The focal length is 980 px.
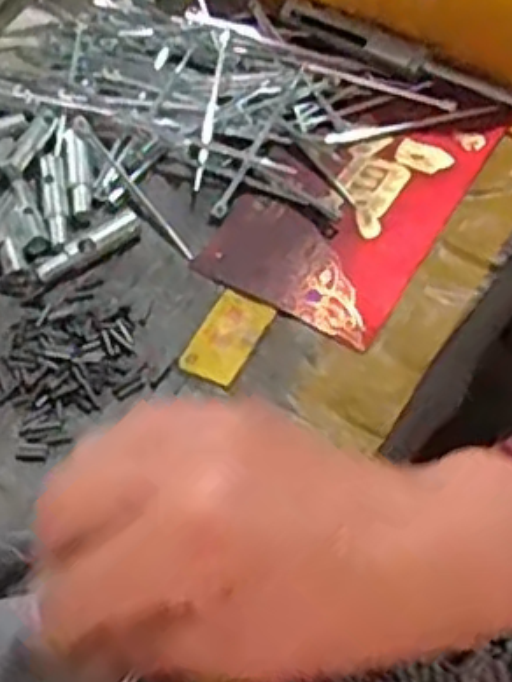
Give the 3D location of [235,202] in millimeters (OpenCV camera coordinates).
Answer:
(-9, -64, 454)

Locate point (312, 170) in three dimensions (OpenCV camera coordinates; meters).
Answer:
(0.027, -0.079, 0.458)

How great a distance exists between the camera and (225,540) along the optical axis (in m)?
0.27

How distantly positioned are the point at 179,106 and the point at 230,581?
0.907ft

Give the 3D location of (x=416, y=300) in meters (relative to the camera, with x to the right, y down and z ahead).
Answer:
(0.069, -0.017, 0.423)

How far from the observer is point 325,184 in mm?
455

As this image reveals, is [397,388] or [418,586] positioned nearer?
[418,586]

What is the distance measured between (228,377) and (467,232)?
0.434 ft

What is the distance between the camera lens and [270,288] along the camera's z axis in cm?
42.6

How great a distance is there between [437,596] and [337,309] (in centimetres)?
16.1

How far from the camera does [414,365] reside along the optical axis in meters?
0.41

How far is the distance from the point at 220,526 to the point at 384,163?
9.63 inches

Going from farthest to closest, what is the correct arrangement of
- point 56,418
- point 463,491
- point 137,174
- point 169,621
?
point 137,174 > point 56,418 > point 463,491 > point 169,621

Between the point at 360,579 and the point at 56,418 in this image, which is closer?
the point at 360,579

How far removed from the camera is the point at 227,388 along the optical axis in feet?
1.31

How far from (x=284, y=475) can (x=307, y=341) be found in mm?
134

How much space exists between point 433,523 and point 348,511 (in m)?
0.03

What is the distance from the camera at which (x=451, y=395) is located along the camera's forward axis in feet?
1.33

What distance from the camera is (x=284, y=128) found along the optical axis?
46.9 cm

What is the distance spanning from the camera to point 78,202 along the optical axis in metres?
0.45

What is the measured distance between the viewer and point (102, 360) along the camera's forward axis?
403 millimetres

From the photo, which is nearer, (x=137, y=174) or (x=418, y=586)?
(x=418, y=586)

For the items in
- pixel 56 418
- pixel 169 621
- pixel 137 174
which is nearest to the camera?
pixel 169 621
